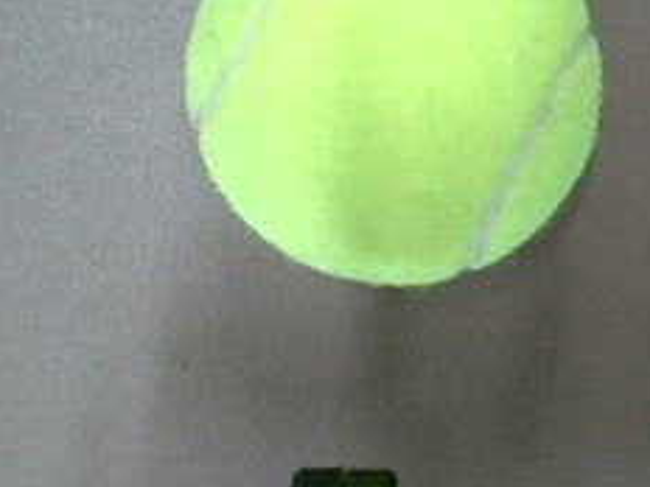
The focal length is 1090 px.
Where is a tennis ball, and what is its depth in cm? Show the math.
Pixel: (390, 46)
Endpoints: (186, 81), (600, 81)
Span in the image = 600 - 186 = 414 px
Real span ≈ 6.4 cm
Depth = focal length × real span / span in the image = 1090 × 6.4 / 414 = 16.9 cm
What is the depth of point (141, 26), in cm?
20.1
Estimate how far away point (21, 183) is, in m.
0.201
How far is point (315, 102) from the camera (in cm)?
15.7
